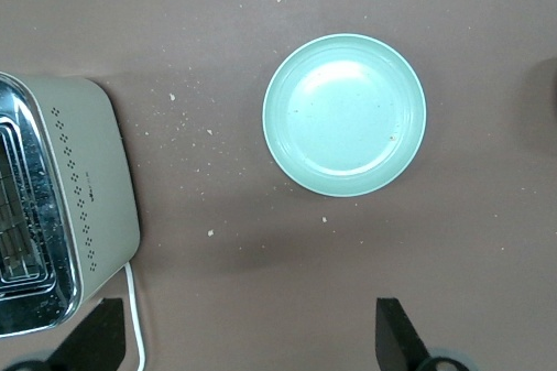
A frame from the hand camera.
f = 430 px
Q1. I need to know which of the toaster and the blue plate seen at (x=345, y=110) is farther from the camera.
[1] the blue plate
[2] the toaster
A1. [1]

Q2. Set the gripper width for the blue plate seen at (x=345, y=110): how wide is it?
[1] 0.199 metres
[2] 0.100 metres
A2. [1]

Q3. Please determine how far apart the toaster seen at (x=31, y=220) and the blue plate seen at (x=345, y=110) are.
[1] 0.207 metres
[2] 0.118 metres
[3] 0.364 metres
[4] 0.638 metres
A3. [3]

